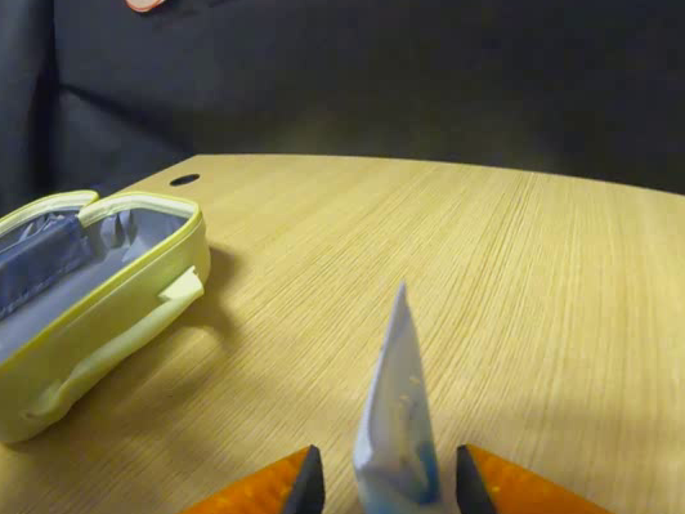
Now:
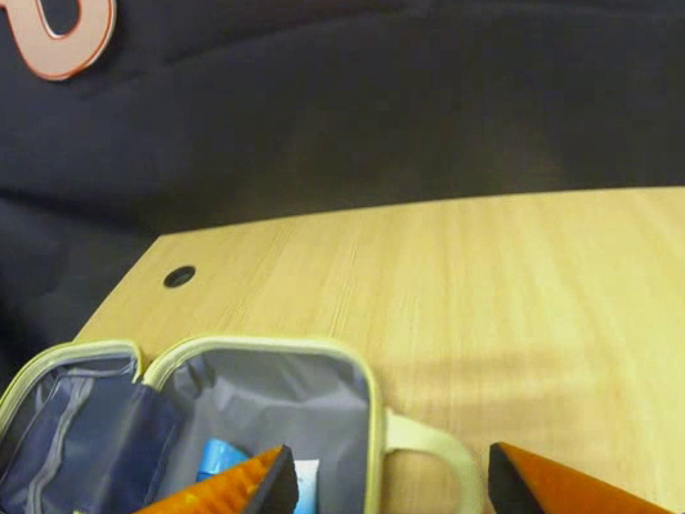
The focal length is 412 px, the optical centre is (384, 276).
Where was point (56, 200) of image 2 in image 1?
[122, 110]
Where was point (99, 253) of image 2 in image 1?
[147, 160]
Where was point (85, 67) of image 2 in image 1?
[159, 4]
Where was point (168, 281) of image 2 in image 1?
[173, 182]
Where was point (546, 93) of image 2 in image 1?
[523, 50]
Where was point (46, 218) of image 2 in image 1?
[112, 124]
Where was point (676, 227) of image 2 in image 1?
[666, 225]
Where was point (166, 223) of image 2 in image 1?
[204, 145]
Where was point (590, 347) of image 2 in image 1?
[447, 299]
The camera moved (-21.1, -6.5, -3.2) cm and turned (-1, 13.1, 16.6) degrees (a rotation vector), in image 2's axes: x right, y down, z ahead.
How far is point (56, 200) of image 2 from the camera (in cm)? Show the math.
In image 1: (122, 110)
Lens distortion: too large to triangulate
Depth ≈ 57.8 cm
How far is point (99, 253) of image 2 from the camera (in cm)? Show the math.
In image 1: (147, 160)
Lens distortion: too large to triangulate
Depth ≈ 65.8 cm
